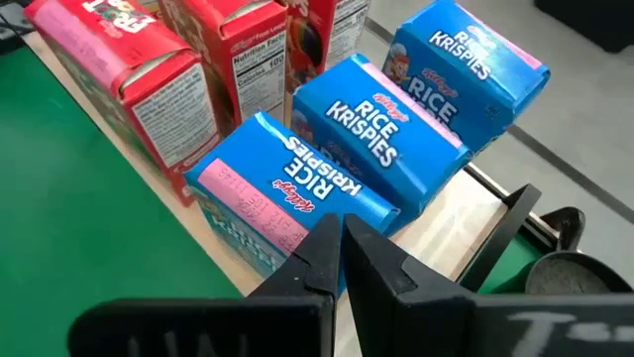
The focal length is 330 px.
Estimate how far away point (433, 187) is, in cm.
12.2
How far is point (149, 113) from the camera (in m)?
0.142
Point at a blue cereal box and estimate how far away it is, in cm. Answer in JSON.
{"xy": [470, 75], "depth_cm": 15.4}
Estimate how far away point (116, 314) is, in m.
0.035
